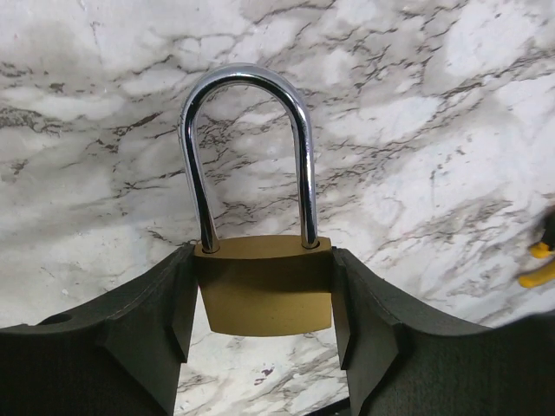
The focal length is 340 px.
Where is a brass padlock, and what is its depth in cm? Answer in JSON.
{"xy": [264, 283], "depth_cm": 14.0}
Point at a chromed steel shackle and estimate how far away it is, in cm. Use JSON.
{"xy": [234, 74], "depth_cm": 11.1}
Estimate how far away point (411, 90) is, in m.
0.189
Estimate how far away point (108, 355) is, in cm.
6.6
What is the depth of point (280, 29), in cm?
14.6
